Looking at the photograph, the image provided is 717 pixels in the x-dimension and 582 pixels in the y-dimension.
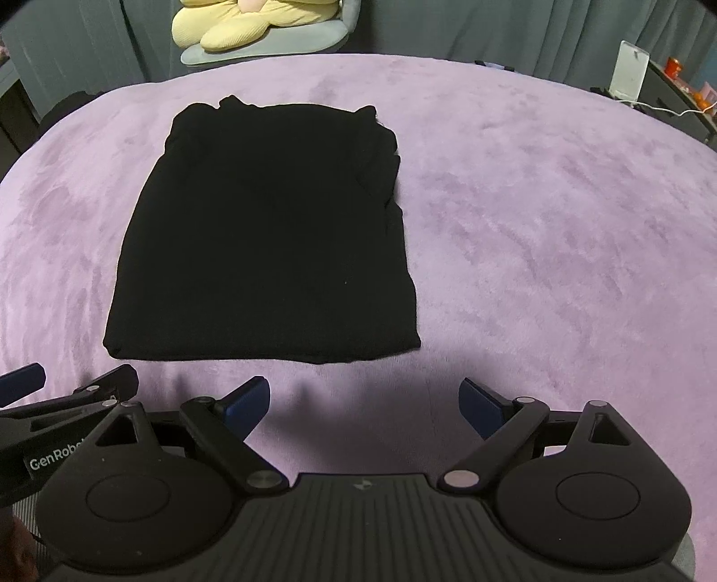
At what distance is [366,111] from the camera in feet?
1.014

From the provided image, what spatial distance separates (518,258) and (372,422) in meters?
0.172

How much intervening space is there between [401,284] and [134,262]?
0.698ft

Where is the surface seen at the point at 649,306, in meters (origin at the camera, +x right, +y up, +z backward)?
(0.271, -0.001, -0.230)

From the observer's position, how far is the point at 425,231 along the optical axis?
0.262 m

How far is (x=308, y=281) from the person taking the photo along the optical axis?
0.724 feet

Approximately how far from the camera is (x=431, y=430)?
19.7 cm

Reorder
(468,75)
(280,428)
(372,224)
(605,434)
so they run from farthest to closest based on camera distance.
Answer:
(468,75) → (372,224) → (280,428) → (605,434)

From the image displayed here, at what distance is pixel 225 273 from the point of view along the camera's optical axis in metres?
0.220

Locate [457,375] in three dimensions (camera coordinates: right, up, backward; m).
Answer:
(0.063, -0.046, -0.211)

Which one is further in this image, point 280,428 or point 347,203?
point 347,203

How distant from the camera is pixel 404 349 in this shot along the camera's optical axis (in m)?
0.218

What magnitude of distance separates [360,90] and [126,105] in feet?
1.270

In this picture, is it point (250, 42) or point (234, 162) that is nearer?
point (234, 162)

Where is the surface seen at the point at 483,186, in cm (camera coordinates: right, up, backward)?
(11.3, 11.1, -28.4)

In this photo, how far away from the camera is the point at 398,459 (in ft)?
0.621

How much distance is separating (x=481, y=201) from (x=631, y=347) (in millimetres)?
187

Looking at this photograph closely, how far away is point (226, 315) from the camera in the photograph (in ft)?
0.691

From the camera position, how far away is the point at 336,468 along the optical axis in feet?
0.612

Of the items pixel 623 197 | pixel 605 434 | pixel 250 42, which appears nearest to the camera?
pixel 605 434

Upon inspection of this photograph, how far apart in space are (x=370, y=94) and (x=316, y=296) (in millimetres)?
294

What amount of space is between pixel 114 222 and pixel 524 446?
14.73 inches

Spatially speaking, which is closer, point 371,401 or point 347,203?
point 371,401
